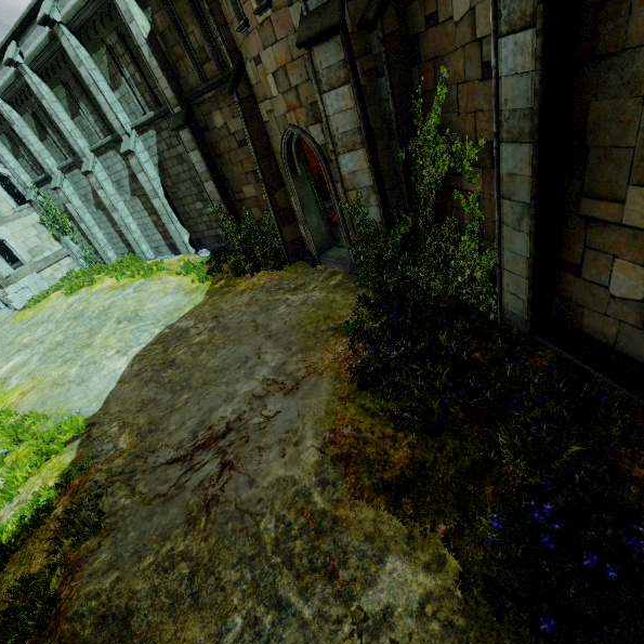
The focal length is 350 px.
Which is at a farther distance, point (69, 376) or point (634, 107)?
point (69, 376)

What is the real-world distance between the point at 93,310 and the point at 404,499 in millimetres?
14989

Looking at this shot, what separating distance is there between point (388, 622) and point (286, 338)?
19.0 ft

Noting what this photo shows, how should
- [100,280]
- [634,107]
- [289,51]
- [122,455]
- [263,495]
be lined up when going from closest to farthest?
[634,107] < [263,495] < [122,455] < [289,51] < [100,280]

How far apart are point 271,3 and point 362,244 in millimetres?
5235

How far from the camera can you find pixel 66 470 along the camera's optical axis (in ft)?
21.9

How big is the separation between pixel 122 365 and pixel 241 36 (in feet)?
29.8

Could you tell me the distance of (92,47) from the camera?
1306cm

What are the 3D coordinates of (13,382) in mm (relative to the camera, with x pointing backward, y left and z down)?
(-11424, 9895, 1943)

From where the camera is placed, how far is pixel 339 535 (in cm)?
438

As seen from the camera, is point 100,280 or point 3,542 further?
point 100,280

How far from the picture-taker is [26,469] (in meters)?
7.08

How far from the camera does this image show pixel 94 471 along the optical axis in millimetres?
6624

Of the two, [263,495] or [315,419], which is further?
[315,419]

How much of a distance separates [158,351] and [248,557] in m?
7.04

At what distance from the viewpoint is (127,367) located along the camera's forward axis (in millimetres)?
9826

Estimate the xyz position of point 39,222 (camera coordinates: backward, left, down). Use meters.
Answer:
(-21.85, 17.41, -6.16)

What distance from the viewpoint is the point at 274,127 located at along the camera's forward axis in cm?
941

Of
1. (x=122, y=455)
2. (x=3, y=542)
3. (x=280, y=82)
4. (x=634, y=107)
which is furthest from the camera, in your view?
(x=280, y=82)

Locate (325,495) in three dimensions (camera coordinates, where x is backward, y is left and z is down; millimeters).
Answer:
(-4868, -53, 2426)

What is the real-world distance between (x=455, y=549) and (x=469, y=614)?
0.56 meters

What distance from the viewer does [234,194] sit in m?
14.1

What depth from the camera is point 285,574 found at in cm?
426
